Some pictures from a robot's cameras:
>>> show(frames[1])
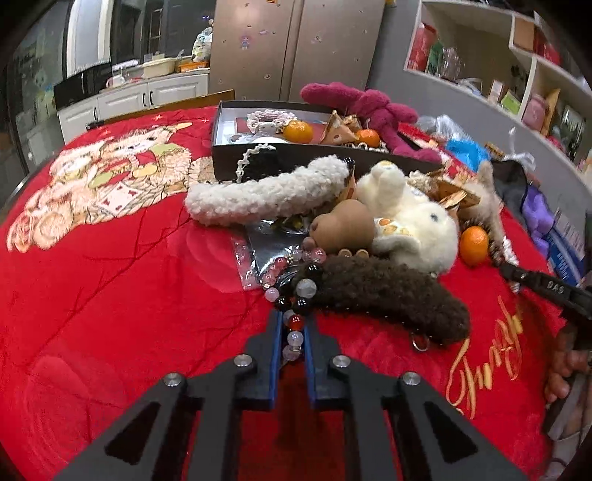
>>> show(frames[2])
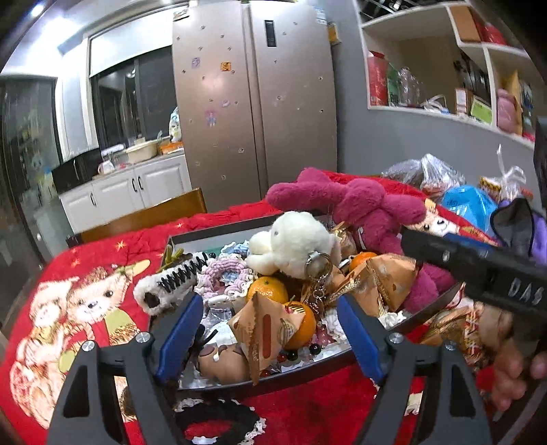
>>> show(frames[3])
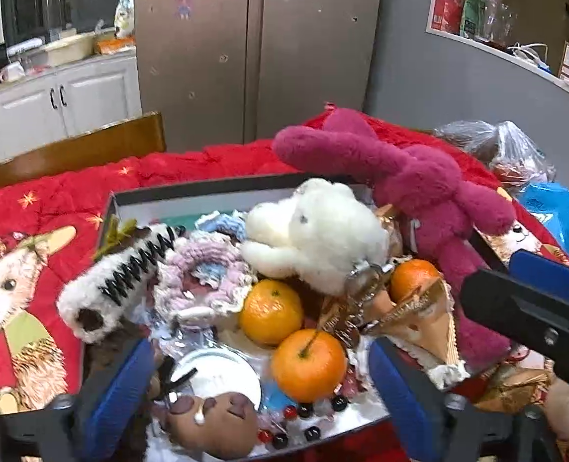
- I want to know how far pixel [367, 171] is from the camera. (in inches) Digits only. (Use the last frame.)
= 9.5
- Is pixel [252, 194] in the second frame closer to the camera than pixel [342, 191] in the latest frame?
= nope
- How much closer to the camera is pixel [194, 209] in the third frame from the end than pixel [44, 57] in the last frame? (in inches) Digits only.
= 35.7
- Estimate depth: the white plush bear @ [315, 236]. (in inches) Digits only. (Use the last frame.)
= 5.9
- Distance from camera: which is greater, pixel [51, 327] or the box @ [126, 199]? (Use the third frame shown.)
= box @ [126, 199]
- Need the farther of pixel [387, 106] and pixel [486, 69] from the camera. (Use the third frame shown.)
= pixel [387, 106]
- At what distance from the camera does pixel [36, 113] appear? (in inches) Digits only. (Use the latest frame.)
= 42.9
